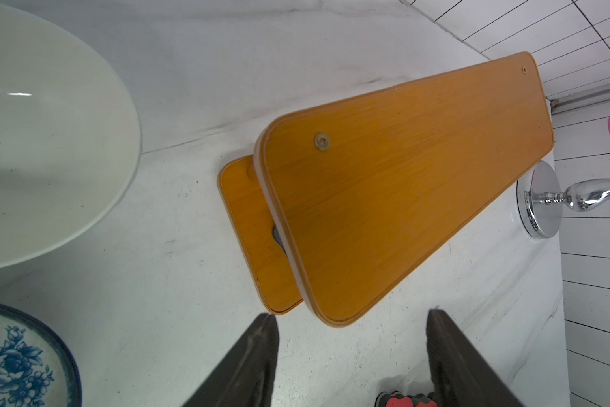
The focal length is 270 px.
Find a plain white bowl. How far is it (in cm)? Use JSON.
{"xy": [49, 141], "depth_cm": 17.4}
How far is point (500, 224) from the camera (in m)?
0.46
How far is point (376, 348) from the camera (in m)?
0.30
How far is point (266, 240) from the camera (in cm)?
24.0
